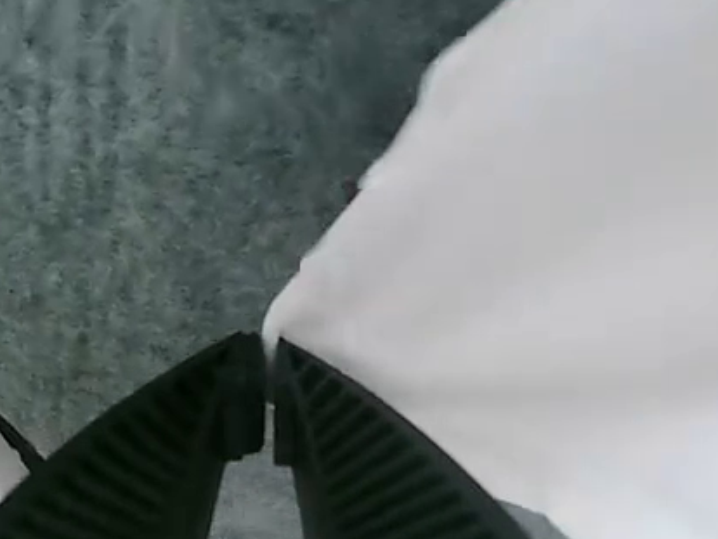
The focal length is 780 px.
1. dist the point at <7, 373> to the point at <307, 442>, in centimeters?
About 14.0 centimeters
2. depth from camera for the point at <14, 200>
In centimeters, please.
About 18.9 centimeters
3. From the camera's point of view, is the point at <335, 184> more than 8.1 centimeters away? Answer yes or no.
Yes
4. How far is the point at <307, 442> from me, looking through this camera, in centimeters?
About 10.9 centimeters
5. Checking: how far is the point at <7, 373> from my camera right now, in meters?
About 0.215 meters
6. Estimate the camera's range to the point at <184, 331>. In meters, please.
About 0.201 meters
